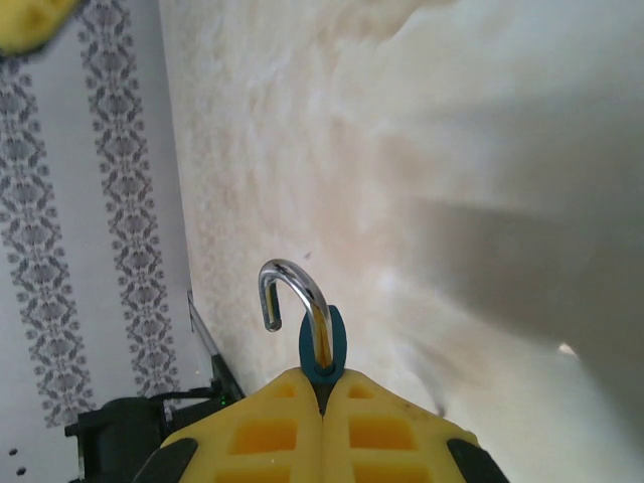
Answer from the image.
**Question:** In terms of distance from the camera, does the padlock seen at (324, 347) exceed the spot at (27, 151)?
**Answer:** no

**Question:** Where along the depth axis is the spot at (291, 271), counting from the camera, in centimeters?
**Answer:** 9.3 cm

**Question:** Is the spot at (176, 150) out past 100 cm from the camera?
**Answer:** no

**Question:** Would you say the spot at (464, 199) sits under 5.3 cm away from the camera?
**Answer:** no

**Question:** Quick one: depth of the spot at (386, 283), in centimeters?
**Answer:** 14.6 cm

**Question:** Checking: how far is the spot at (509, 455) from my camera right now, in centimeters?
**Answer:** 10.5 cm

